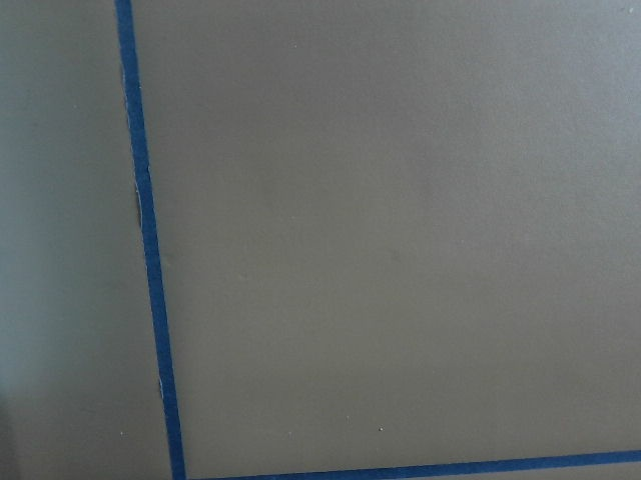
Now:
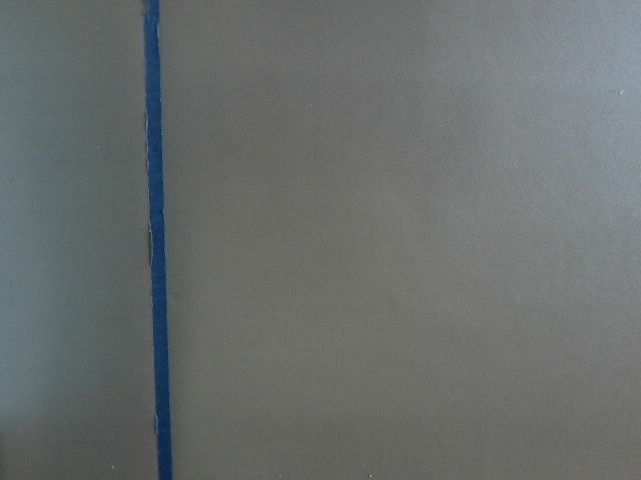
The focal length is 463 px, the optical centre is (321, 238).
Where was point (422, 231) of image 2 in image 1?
[421, 175]
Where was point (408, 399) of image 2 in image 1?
[415, 350]
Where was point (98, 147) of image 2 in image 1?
[75, 106]
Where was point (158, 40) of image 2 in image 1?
out of view
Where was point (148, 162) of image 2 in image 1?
[129, 119]
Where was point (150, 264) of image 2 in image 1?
[140, 226]
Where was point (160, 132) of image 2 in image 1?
[138, 85]
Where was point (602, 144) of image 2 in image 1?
[611, 69]
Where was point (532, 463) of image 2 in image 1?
[546, 408]
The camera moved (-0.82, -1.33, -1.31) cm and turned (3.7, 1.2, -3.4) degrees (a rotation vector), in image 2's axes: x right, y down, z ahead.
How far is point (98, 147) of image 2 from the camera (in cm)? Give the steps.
Same point in image 1: (75, 106)
Lens distortion: small
Without the rotation = (75, 106) rotated by (-3.7, -1.2, 3.4) degrees = (74, 122)
Disparity in y = 122 - 147 = -25 px
Pixels from centre = 122 - 238 = -116 px
Depth = (focal length * move down - pixels from centre * move ahead) / disparity = (463 * (-1.33) - (-116) * (-1.31)) / (-25) = (-615.79 - 151.96) / (-25) = -767.75 / (-25) = 30.7 cm
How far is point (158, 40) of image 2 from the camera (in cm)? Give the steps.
Same point in image 1: out of view, so can't triangulate
Depth: about 29.2 cm
